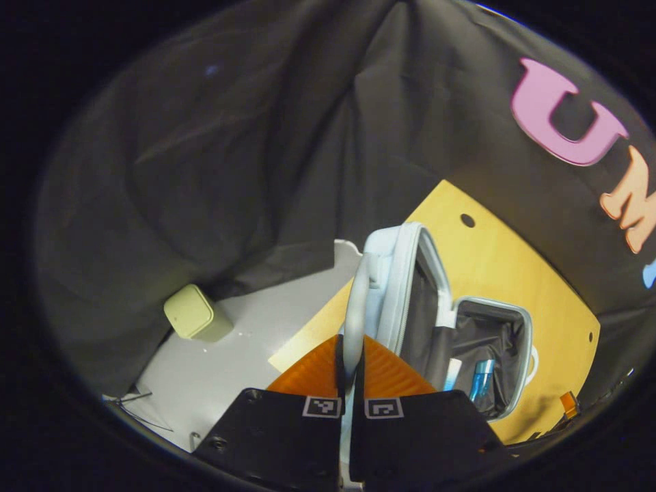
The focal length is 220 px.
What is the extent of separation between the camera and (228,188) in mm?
527

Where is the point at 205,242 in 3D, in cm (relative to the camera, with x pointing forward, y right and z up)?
(60.8, -38.4, 1.5)

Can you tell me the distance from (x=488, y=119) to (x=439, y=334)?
0.60 m

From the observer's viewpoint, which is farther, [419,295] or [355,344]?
[419,295]

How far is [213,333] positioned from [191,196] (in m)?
0.66

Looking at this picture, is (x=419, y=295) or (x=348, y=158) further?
(x=348, y=158)

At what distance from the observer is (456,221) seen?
541mm

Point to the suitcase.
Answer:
[457,327]

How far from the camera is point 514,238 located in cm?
52.4

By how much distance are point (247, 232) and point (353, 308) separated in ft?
2.31

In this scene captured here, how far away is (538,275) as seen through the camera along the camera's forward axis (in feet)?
1.46

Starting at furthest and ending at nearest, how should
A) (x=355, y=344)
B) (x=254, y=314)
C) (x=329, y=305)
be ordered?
(x=254, y=314) → (x=329, y=305) → (x=355, y=344)

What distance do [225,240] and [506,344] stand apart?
2.850ft

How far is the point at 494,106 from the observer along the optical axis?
12.53 inches

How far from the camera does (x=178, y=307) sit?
26.74 inches

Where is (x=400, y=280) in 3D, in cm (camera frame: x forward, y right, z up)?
(17.8, 6.1, -3.4)

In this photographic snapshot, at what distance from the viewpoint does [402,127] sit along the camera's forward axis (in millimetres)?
579

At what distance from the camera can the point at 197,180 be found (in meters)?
0.42
